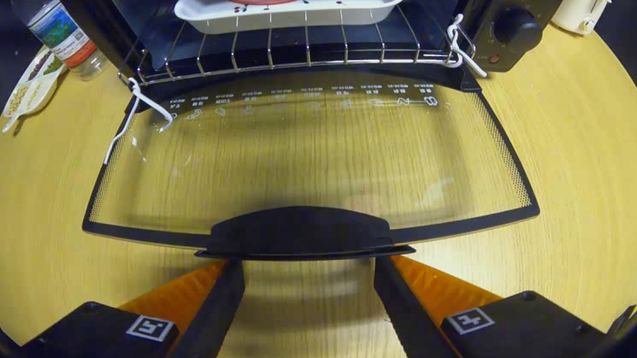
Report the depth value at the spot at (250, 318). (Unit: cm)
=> About 15.9 centimetres
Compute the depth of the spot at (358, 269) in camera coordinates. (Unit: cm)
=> About 16.5 centimetres
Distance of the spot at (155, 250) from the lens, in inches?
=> About 6.8 inches
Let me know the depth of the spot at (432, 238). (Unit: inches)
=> About 6.3 inches
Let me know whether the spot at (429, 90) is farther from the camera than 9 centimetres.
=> Yes
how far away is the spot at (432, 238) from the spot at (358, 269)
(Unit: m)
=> About 0.050 metres
